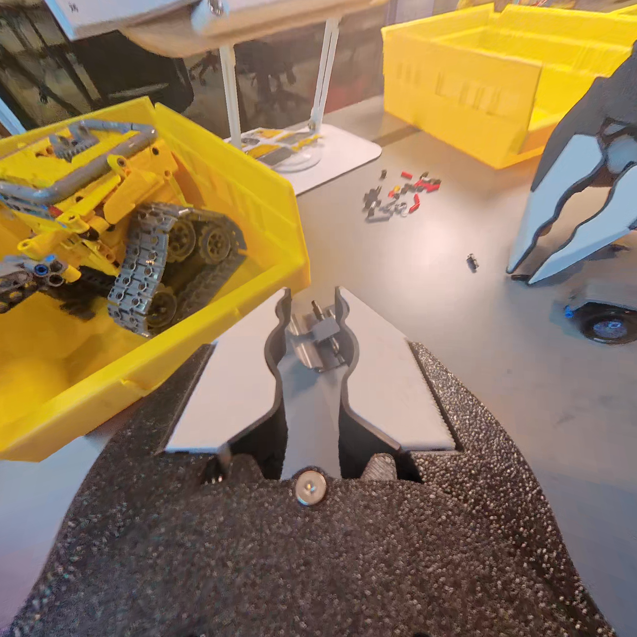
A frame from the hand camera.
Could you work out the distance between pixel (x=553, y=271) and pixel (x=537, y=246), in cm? Approximately 5.9 cm
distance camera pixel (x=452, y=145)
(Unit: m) Approximately 0.386 m
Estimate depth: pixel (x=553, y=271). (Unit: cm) Approximately 21.6 cm
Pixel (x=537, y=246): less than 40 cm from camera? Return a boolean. True
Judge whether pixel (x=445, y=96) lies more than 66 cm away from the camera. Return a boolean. False
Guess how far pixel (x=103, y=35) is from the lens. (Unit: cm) Approximately 144.3 cm
